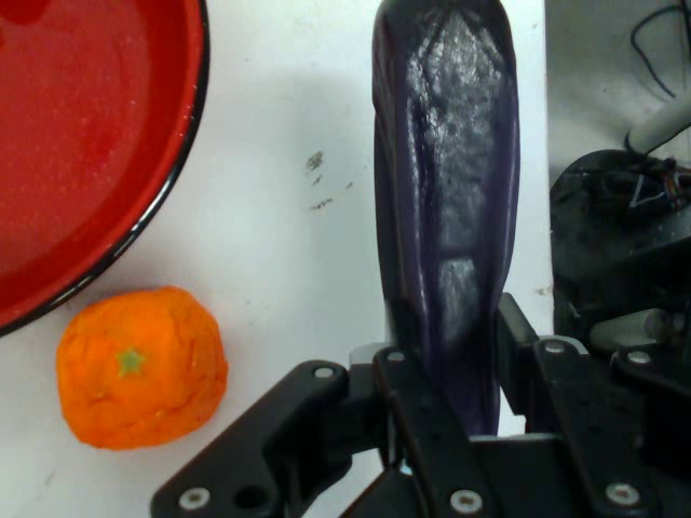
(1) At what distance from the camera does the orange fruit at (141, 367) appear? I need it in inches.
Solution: Depth: 8.7in.
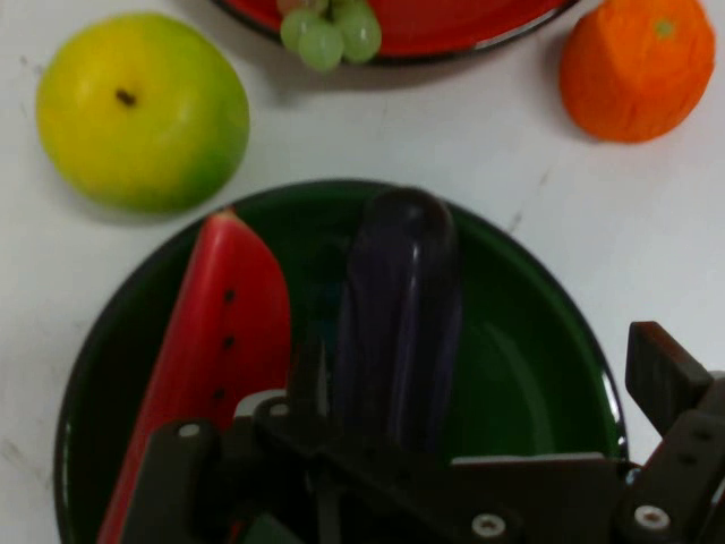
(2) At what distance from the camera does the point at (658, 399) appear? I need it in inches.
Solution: Depth: 6.6in.
